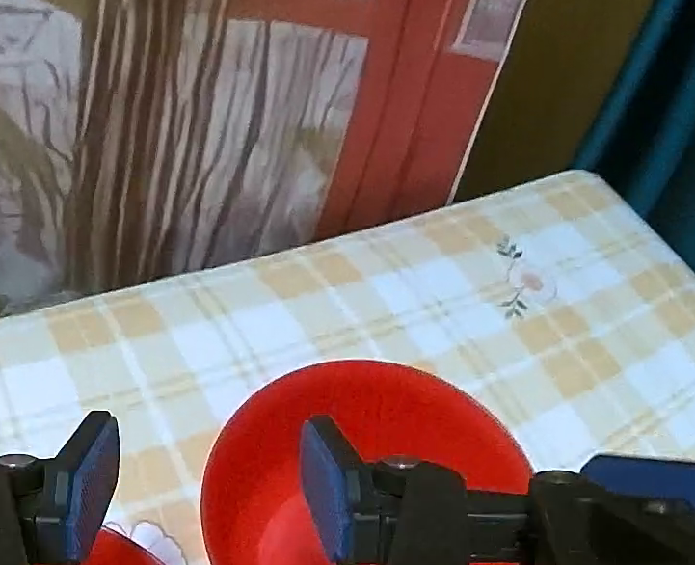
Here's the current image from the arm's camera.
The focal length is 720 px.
Query: What's the distance to the larger bowl @ (260, 494) from the camera position in centimeters? A rough figure will do.
Result: 22
Query: distance the larger bowl @ (260, 494) and the spot at (86, 258)
Report lengths in centimeters. A rough figure will do.
Result: 17
Query: How far back from the lens is the spot at (1, 276) in centimeters? A rough figure will do.
Result: 32
Query: what's the gap in depth from the spot at (459, 562) to the spot at (532, 287)
Report lengths in centimeters. A rough figure will do.
Result: 29
Query: i need the depth for the spot at (214, 197)
Report lengths in centimeters. A rough figure will do.
Result: 34
Query: is the camera less than 69 centimeters away from the spot at (86, 258)
Result: Yes.
